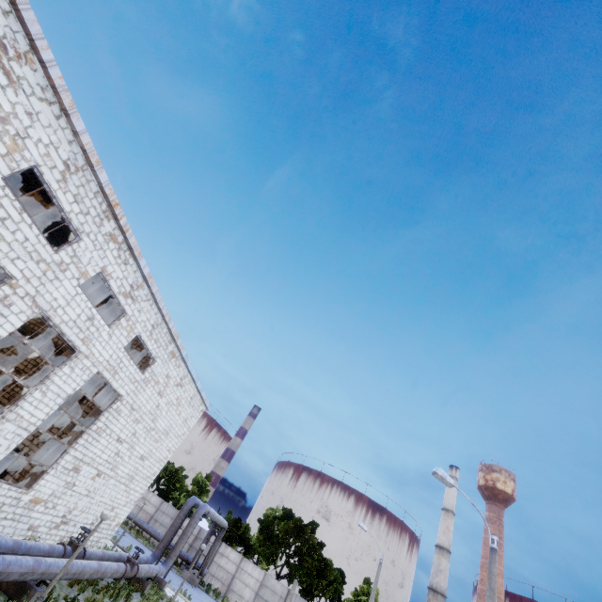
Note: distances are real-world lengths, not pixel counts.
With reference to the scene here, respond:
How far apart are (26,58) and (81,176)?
3314 mm

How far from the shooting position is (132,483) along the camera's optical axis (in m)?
20.6

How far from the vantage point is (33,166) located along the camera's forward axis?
9.52 m

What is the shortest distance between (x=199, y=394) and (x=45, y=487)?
11.2 meters

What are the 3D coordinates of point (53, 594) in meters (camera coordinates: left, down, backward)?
(9.71, 11.48, -11.79)

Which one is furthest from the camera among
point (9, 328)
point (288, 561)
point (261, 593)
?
point (288, 561)

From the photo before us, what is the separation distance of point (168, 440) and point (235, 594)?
21.9 metres

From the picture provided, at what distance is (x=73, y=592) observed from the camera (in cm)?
1295

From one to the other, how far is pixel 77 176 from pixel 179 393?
1589 cm

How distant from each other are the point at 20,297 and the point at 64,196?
3.84m

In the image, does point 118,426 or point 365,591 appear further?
point 365,591

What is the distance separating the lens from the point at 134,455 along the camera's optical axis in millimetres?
19781

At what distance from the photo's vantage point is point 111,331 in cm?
1445

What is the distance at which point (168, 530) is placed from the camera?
21.5m

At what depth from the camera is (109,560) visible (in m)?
15.2

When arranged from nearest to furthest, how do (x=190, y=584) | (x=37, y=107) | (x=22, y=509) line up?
(x=37, y=107)
(x=22, y=509)
(x=190, y=584)

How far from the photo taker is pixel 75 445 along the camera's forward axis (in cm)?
1499

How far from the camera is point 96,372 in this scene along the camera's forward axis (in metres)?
14.5

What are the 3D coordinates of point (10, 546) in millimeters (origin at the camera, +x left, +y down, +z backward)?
(9377, 7948, -9727)

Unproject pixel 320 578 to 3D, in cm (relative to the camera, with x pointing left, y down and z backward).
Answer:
(-220, 3177, -3441)

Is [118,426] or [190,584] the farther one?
[190,584]

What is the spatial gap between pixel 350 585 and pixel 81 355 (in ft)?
323

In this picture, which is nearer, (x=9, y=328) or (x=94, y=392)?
(x=9, y=328)
